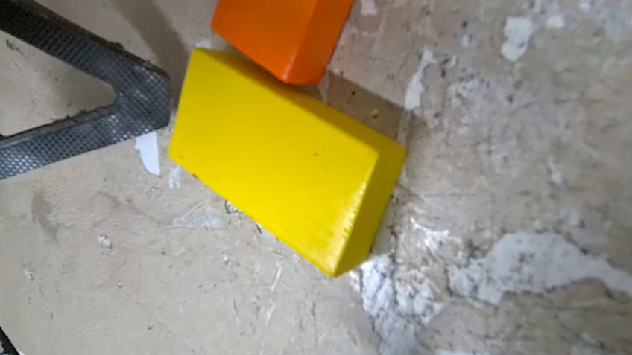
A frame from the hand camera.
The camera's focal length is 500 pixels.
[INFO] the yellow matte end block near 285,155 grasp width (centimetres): 3.1
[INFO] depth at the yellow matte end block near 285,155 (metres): 0.116
